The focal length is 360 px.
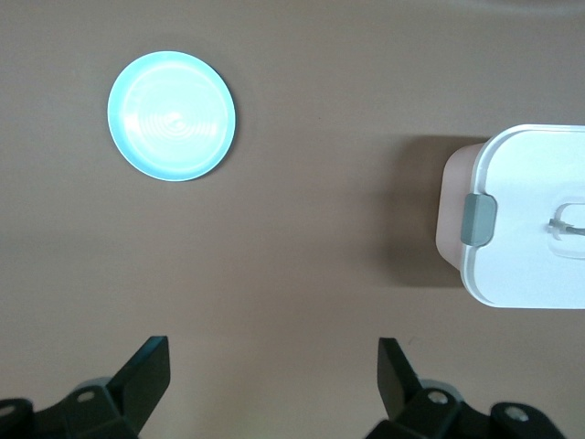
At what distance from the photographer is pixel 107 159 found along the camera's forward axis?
542mm

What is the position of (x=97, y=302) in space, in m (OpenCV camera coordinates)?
(-0.329, 0.131, 0.585)

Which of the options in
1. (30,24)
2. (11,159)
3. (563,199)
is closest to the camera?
(563,199)

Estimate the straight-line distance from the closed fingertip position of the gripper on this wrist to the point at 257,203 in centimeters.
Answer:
42.1

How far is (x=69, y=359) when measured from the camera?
60.1 centimetres

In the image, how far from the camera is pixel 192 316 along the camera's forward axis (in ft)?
1.974

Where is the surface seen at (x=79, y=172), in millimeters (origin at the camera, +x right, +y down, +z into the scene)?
(-333, -79, 543)

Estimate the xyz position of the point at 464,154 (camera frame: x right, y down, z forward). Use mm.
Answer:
(245, -100, 511)

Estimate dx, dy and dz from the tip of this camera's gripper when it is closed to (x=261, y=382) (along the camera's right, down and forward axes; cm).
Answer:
(-5.0, 22.4, 47.1)

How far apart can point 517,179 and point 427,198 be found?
0.165m

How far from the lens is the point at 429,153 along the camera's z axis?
575 millimetres

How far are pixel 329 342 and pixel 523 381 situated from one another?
0.390 meters

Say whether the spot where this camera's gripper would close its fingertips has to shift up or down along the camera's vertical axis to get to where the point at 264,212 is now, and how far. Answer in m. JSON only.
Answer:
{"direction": "up", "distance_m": 0.080}

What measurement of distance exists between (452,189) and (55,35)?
619 millimetres

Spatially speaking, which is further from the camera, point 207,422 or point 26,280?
point 207,422

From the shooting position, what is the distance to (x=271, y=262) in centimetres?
59.2

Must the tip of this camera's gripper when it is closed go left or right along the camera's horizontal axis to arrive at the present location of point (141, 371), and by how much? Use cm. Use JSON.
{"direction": "left", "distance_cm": 4.4}

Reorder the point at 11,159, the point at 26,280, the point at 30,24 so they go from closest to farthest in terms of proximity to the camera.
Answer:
the point at 30,24 < the point at 11,159 < the point at 26,280

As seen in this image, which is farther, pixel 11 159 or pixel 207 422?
pixel 207 422

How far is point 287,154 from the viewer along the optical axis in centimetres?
56.0

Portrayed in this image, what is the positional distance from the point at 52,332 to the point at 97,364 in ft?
0.299

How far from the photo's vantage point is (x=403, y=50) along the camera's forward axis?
542 mm

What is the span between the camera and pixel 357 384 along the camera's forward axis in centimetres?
64.9

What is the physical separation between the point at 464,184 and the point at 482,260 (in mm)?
104

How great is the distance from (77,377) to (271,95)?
22.80 inches

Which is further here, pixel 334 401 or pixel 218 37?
pixel 334 401

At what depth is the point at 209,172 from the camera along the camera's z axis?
1.828 feet
